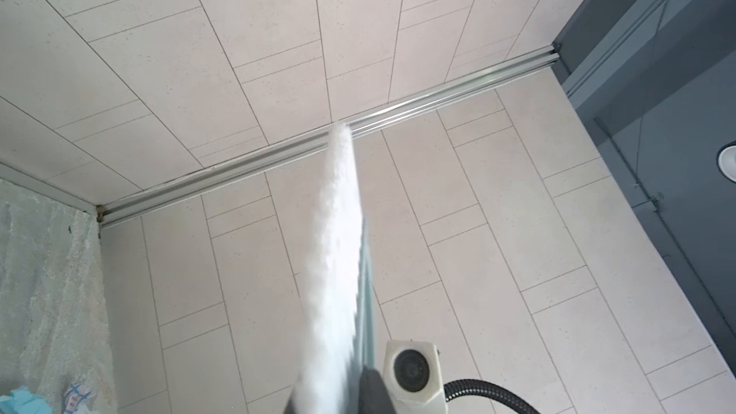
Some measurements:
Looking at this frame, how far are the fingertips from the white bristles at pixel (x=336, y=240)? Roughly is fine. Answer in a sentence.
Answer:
The distance from the fingertips to the white bristles at pixel (x=336, y=240) is 3 cm.
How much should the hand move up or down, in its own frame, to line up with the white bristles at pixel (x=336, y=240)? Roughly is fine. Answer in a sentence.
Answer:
For the arm to point straight at the white bristles at pixel (x=336, y=240), its up/down shift in the gripper's frame is 3 cm up.
